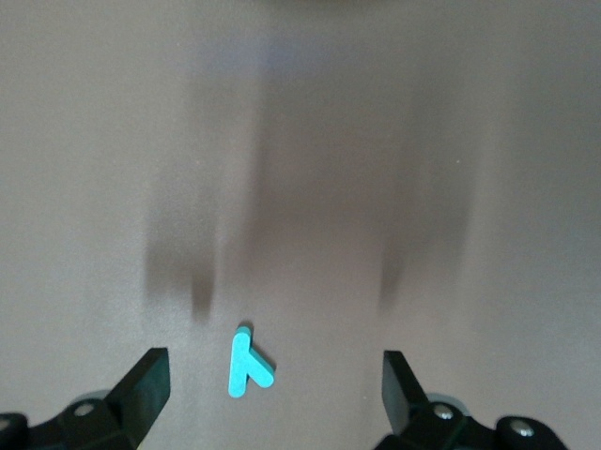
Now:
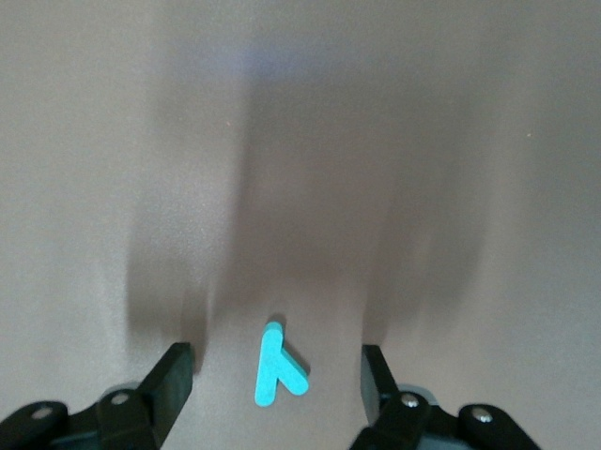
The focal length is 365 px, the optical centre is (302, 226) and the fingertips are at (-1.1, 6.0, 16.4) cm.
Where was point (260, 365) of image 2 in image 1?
[232, 363]
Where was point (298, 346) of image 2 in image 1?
[264, 346]
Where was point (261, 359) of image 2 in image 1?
[232, 358]
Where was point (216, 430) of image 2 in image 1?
[198, 419]
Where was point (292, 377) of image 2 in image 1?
[259, 372]
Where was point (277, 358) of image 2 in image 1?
[246, 357]
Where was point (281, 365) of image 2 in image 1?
[249, 362]
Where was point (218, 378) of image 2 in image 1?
[198, 374]
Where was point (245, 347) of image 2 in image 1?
[220, 347]
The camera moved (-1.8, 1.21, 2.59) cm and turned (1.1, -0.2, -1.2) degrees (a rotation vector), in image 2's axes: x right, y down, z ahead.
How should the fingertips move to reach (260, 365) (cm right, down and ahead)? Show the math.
In image 1: (232, 363)
Lens distortion: small
With the camera's turn undone = (232, 363) rotated by (-1.1, 0.2, 1.2) degrees = (230, 369)
Disparity in x = 230 − 260 = -30 px
Pixels from centre = 230 − 302 = -72 px
Depth = (focal length × move right − pixels from centre × move ahead) ÷ disparity = (365 × (-1.8) − (-72) × 2.59) ÷ (-30) = (-657 − (-186.48)) ÷ (-30) = -470.52 ÷ (-30) = 15.7 cm
Right of the camera = (x − centre x) × depth ÷ focal length = (260 − 302) × 15.7 ÷ 365 = -1.8 cm
Down from the camera = (y − centre y) × depth ÷ focal length = (365 − 226) × 15.7 ÷ 365 = 6.0 cm
Offset = (right, down, depth) − fingertips = (-1.8, 6.0, 15.7) − (-1.1, 6.0, 16.4) = (-0.7, 0.0, -0.7) cm
Would the fingertips close on that exact spot? yes
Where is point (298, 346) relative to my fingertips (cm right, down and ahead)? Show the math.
In image 1: (264, 346)
Lens distortion: small
With the camera's turn undone = (264, 346) rotated by (-1.1, 0.2, 1.2) degrees = (262, 353)
Disparity in x = 262 − 298 = -36 px
Pixels from centre = 262 − 302 = -40 px
Depth = (focal length × move right − pixels from centre × move ahead) ÷ disparity = (365 × (-1.8) − (-40) × 2.59) ÷ (-36) = (-657 − (-103.6)) ÷ (-36) = -553.4 ÷ (-36) = 15.4 cm
Right of the camera = (x − centre x) × depth ÷ focal length = (298 − 302) × 15.4 ÷ 365 = -0.2 cm
Down from the camera = (y − centre y) × depth ÷ focal length = (346 − 226) × 15.4 ÷ 365 = 5.1 cm
Offset = (right, down, depth) − fingertips = (-0.2, 5.1, 15.4) − (-1.1, 6.0, 16.4) = (0.9, -0.9, -1.0) cm
Would the fingertips close on that exact spot? yes
